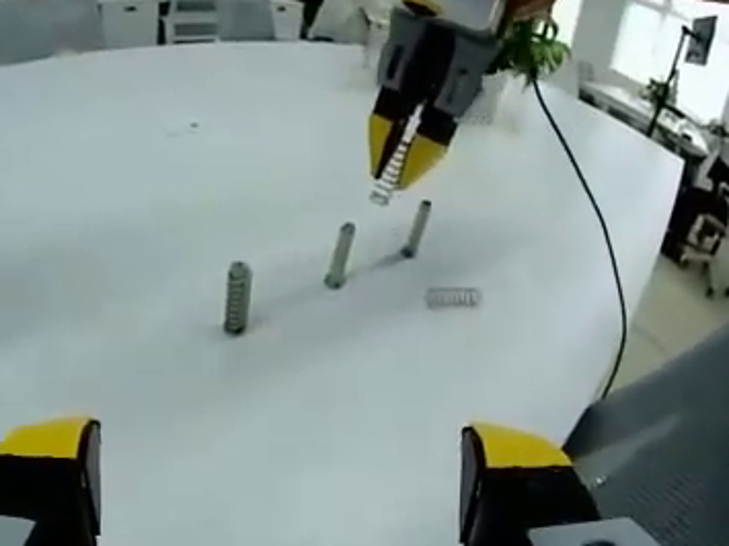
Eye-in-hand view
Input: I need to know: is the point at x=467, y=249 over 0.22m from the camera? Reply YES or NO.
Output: YES.
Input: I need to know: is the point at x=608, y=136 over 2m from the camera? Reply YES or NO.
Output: NO.
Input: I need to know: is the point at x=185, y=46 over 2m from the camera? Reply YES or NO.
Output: NO.
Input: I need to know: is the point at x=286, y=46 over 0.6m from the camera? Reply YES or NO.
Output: YES.
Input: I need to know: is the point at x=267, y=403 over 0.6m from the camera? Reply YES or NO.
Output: NO.
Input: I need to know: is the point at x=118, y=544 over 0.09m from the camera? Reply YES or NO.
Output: YES.
